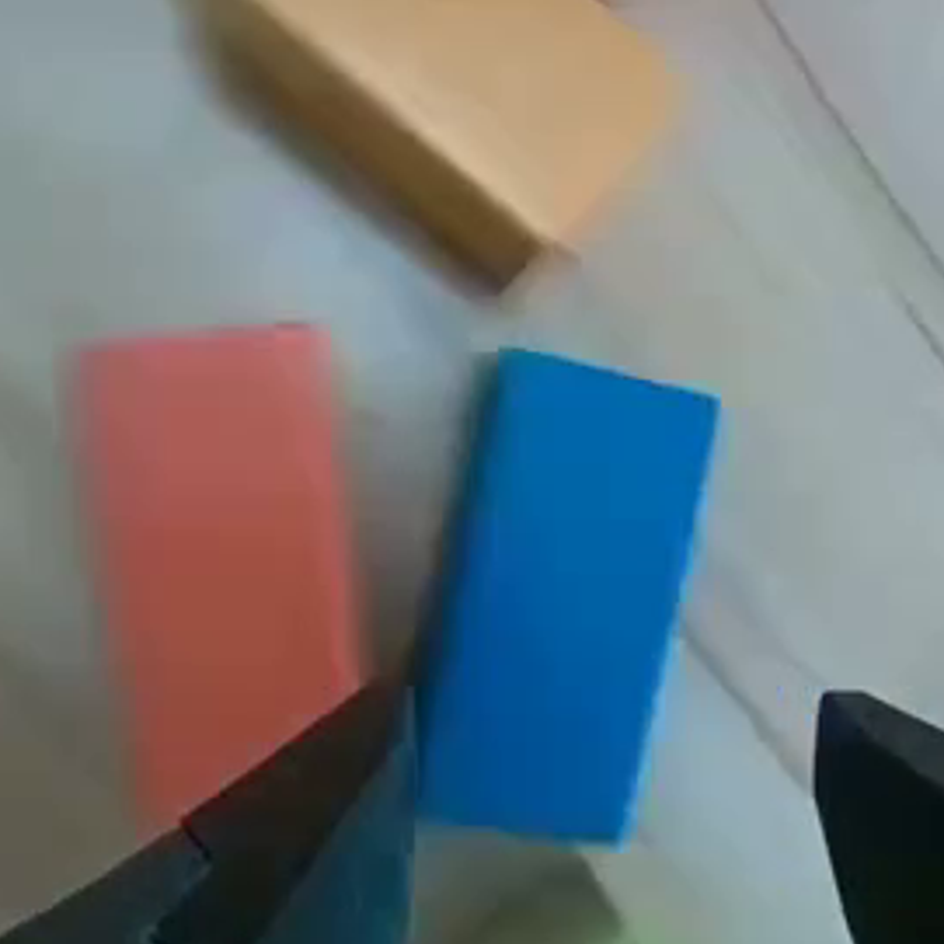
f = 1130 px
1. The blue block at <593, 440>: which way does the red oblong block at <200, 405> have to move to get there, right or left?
Right.
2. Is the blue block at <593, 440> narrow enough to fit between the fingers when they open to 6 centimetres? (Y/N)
Y.
